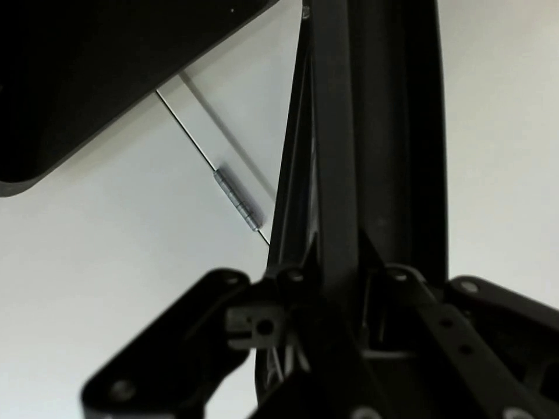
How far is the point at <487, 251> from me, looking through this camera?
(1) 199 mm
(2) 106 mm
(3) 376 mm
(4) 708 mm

4

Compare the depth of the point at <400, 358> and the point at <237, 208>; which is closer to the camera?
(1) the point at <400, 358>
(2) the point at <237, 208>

1

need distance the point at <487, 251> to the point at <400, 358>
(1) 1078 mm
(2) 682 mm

2

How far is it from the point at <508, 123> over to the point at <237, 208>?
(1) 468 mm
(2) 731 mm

1

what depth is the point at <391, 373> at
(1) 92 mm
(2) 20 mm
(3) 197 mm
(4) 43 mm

1

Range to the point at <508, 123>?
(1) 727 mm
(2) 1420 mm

1

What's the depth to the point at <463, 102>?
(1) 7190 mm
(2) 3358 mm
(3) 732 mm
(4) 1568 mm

3

